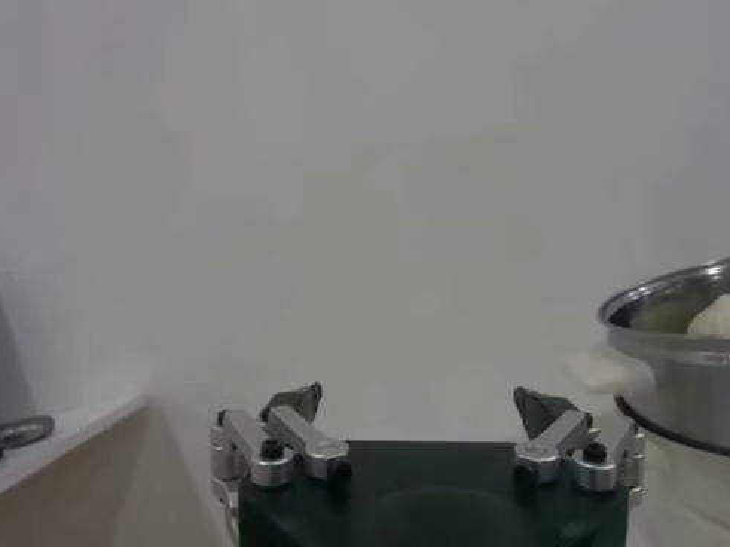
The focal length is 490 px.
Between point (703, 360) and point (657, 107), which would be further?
point (657, 107)

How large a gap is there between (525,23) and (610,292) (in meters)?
0.37

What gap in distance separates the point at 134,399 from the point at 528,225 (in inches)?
23.08

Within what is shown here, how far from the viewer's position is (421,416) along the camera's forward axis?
66.8 centimetres

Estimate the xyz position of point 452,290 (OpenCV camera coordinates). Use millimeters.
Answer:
(118, 23, 652)

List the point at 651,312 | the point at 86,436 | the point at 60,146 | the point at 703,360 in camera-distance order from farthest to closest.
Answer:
the point at 60,146, the point at 86,436, the point at 651,312, the point at 703,360

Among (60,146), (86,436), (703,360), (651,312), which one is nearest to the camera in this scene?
(703,360)

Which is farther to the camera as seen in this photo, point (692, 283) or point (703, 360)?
point (692, 283)

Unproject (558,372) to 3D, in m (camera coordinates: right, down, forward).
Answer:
(0.263, 0.134, 0.647)

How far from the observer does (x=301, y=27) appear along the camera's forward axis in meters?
0.65

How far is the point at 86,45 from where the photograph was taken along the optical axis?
2.253 feet

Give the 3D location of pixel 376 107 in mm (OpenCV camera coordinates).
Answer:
(17, -217, 648)

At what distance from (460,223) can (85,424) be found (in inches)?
20.64

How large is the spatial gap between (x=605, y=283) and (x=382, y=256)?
0.984 ft

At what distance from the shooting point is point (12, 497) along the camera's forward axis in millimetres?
677

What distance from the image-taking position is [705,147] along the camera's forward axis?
1.996 ft

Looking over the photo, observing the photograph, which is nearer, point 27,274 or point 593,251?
point 593,251

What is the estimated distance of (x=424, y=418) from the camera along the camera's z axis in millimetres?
668

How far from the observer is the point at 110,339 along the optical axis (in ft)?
2.32

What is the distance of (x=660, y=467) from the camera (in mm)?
332

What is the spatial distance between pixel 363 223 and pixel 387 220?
32 millimetres

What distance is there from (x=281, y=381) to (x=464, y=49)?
1.655ft

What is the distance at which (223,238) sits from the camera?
680 millimetres
